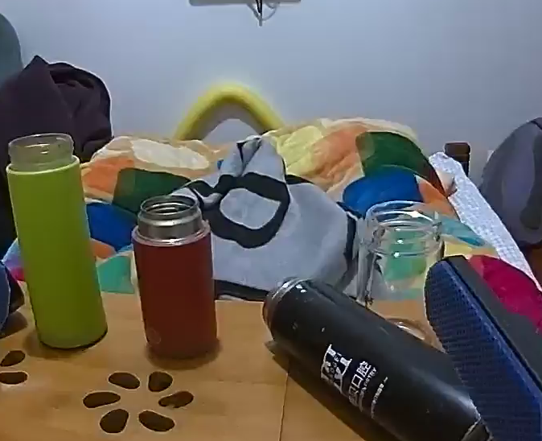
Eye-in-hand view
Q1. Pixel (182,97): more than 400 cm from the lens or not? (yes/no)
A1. No.

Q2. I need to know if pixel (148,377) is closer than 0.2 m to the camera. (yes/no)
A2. No.

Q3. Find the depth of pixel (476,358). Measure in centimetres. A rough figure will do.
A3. Around 10 cm.

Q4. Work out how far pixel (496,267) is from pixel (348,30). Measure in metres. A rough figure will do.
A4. Around 1.37 m.

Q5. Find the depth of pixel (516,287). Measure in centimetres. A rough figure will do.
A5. Around 62 cm.

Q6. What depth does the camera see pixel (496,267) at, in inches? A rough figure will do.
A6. Around 25 in.

